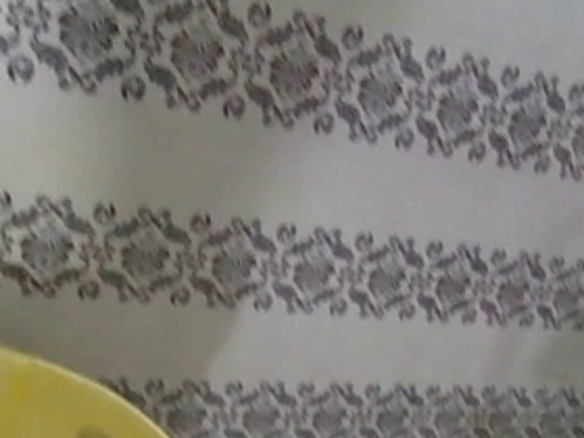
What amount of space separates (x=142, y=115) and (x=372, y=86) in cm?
14.2

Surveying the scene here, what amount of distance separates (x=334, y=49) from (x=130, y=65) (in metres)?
0.120

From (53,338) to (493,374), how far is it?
0.369 meters

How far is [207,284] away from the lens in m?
0.550

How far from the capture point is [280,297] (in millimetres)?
575

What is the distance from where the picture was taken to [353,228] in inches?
22.27

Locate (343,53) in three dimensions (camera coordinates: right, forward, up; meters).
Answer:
(0.031, 0.497, 0.098)

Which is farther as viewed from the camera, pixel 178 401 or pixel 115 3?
pixel 178 401

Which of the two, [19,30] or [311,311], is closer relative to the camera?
[19,30]

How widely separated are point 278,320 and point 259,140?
0.143 meters

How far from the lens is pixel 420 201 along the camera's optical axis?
57.2 centimetres

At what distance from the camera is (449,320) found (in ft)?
2.105

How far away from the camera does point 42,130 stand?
1.515 ft

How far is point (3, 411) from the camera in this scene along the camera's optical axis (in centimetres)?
47.2

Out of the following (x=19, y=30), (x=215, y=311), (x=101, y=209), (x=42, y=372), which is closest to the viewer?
(x=19, y=30)

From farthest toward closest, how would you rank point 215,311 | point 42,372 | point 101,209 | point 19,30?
point 215,311
point 101,209
point 42,372
point 19,30

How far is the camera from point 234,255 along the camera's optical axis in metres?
0.545

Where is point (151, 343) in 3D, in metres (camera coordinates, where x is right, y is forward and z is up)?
(-0.095, 0.558, -0.085)

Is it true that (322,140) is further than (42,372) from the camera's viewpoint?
Yes

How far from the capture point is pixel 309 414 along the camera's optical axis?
0.644 m

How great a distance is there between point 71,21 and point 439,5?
0.702 ft

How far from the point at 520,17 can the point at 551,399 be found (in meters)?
0.375

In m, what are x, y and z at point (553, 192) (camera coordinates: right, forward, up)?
(0.196, 0.608, 0.019)
